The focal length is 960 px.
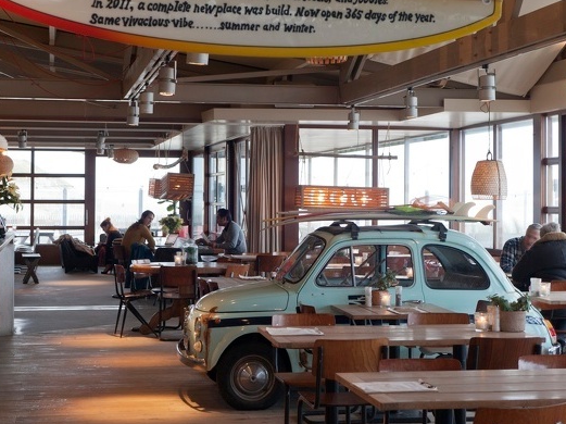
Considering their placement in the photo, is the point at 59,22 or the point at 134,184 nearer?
the point at 59,22

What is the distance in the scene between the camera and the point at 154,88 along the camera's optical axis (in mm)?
12166

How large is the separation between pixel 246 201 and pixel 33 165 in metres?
12.5

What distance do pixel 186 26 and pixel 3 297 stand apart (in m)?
8.99

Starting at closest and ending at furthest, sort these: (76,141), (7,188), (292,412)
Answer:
(292,412) → (7,188) → (76,141)

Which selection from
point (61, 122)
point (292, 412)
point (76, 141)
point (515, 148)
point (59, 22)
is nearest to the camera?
point (59, 22)

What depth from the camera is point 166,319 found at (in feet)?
40.1

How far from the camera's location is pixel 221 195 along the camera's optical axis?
70.9 feet

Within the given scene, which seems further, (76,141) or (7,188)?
(76,141)

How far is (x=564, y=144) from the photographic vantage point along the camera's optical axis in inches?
495

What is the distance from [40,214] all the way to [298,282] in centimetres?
2105

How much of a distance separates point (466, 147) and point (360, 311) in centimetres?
879

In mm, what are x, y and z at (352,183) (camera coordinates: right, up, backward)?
(1192, 494, -16441)

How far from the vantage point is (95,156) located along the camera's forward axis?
28.1 meters

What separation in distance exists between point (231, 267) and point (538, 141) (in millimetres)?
4814

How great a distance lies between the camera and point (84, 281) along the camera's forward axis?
19.8 metres

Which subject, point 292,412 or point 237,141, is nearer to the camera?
point 292,412

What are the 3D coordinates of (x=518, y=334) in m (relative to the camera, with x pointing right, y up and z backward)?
(1.58, -0.82, -6.47)

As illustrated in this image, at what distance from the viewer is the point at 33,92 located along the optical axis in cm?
1281

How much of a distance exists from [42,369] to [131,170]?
19760 millimetres

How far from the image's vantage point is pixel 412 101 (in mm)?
10319

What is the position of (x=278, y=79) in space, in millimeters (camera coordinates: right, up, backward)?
(-68, 2057, -14885)

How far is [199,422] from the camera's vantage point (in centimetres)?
745
